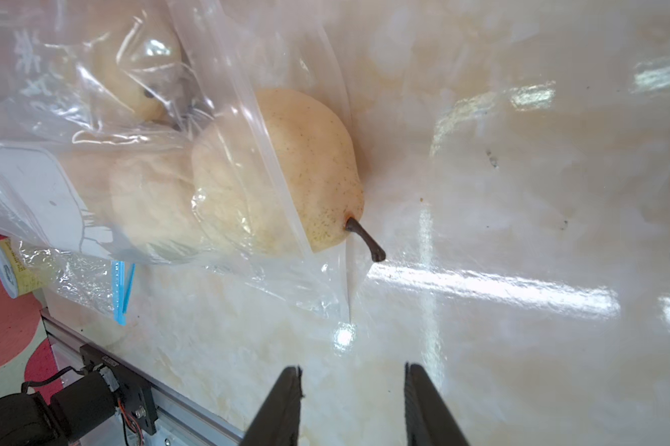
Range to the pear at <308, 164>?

12.8cm.

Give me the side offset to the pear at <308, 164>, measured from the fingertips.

Left by 1.6cm.

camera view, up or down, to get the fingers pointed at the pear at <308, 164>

Up.

